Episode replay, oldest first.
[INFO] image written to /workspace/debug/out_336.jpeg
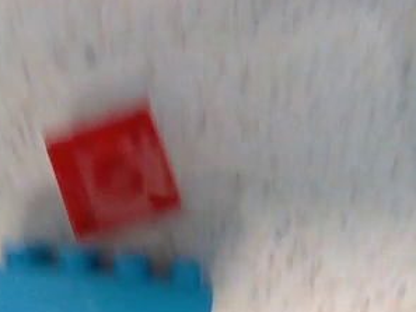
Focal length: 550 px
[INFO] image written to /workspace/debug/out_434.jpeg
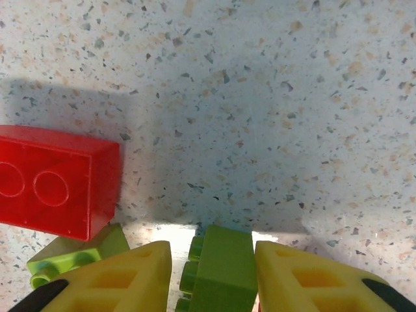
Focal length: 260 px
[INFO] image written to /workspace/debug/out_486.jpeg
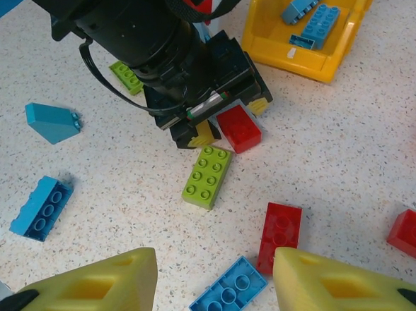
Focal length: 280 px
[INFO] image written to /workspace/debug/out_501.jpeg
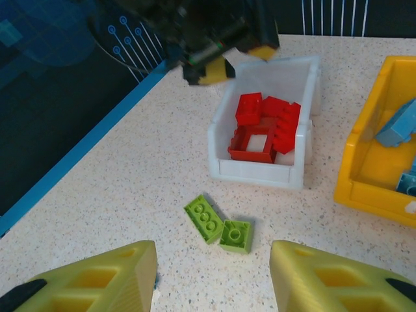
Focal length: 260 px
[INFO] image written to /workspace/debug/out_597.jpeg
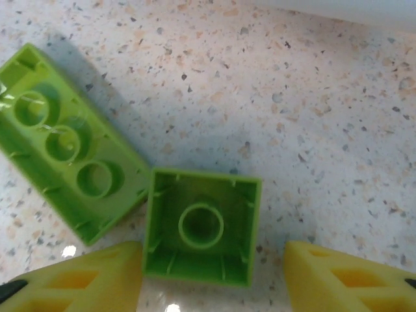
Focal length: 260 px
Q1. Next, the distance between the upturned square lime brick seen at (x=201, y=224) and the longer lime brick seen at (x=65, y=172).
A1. approx. 5.2 cm

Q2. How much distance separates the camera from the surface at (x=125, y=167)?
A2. approx. 8.8 cm

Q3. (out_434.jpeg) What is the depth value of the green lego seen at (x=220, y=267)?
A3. approx. 8.5 cm

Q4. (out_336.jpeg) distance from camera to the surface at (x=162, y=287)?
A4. approx. 14.2 cm

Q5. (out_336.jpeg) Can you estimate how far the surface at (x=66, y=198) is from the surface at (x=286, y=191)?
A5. approx. 6.9 cm

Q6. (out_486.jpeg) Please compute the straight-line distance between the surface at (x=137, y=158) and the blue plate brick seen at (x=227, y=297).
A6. approx. 18.5 cm

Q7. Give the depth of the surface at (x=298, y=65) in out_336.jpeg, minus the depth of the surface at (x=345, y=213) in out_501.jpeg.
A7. -10.3 cm

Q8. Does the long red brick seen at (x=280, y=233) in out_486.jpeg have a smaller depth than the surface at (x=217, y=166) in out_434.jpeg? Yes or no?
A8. no

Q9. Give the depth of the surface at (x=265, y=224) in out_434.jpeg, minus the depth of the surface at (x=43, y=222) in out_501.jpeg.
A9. -35.2 cm

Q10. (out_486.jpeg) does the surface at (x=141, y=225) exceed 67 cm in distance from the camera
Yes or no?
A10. no

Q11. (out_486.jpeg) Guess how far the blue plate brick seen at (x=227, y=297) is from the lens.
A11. approx. 23.4 cm

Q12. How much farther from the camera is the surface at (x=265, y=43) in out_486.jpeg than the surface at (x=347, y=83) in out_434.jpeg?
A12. 25.1 cm

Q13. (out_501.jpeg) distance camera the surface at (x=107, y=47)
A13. approx. 57.9 cm

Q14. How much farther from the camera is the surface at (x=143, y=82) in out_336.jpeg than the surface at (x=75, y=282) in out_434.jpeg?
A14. 11.8 cm

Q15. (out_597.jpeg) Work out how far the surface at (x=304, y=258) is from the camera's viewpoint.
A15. approx. 7.4 cm

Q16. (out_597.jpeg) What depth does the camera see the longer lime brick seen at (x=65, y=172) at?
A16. approx. 8.9 cm

